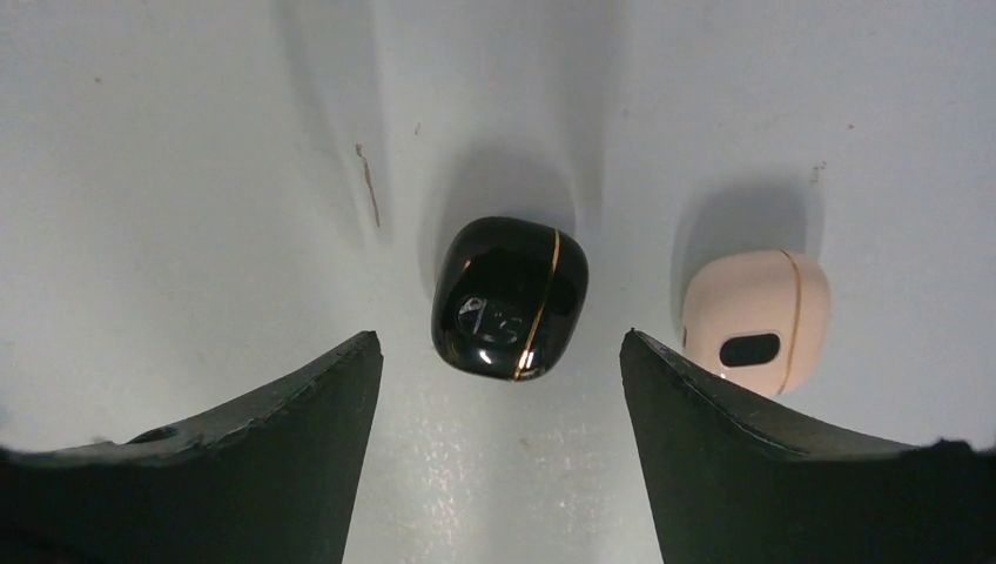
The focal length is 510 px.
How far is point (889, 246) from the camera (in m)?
0.17
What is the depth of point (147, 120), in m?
0.14
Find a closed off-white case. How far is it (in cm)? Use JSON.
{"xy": [759, 321], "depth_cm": 15.5}
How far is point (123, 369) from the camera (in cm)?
17.8
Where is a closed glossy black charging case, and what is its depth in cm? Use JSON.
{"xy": [511, 297], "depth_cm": 14.6}
